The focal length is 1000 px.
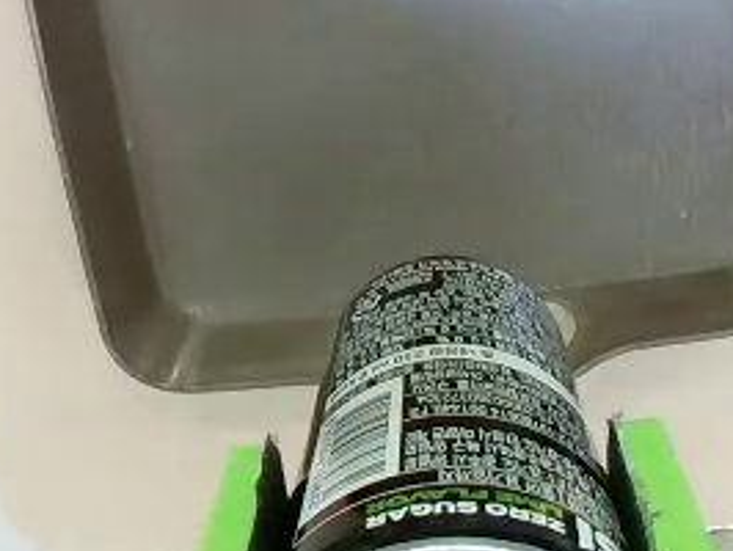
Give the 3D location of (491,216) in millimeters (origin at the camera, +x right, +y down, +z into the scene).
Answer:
(48, -23, 383)

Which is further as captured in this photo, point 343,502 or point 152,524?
point 152,524

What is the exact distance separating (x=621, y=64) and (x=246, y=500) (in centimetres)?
27.5

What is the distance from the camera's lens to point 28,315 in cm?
42.5

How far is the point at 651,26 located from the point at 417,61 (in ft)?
0.290

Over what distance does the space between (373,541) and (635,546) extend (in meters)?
0.036

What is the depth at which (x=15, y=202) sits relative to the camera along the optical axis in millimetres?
406

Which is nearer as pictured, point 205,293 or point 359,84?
point 359,84

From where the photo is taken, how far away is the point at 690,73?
0.355 meters

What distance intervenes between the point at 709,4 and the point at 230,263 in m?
0.213

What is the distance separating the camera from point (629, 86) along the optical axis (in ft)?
1.179

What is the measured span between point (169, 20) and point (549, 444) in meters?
0.285

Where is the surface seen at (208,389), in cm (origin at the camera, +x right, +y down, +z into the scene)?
(-6.4, 4.7, 40.0)

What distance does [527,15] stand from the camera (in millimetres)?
354

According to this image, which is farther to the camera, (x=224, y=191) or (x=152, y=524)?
(x=152, y=524)

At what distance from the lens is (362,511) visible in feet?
0.380

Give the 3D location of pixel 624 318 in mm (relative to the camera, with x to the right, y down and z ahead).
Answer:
(101, 18, 384)

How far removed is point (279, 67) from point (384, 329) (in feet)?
0.750

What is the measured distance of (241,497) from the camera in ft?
0.426

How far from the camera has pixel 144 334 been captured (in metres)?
0.402

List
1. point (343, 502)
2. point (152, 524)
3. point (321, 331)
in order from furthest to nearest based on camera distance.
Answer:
point (152, 524) → point (321, 331) → point (343, 502)

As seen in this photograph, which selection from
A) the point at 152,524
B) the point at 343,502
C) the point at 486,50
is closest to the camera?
the point at 343,502

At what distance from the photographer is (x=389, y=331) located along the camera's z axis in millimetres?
160
